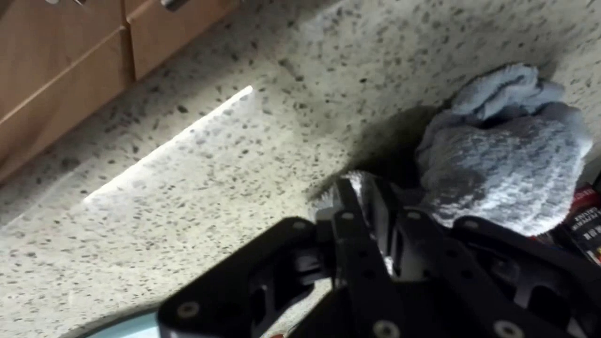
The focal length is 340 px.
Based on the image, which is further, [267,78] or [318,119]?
[318,119]

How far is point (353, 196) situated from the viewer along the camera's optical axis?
149 millimetres

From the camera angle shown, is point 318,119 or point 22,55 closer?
point 318,119

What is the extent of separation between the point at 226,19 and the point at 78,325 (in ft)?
0.757

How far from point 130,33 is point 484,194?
254 millimetres

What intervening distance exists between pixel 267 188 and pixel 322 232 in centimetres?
7.2

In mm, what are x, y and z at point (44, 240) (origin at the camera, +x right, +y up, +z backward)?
(-122, -34, -163)

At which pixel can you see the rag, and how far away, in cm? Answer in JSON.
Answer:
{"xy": [507, 169], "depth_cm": 15.8}

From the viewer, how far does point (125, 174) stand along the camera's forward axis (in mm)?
148

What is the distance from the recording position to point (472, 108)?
17.8 cm

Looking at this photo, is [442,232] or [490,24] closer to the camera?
[442,232]

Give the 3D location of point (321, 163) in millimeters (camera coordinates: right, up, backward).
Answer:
(11, 3, -191)

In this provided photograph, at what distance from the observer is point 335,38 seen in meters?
0.132

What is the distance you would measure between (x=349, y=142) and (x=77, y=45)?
24.5 centimetres

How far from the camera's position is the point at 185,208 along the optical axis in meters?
0.180

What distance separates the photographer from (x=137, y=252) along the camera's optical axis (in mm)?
194

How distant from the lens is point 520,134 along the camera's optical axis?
165mm

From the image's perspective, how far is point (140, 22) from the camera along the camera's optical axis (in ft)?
0.831
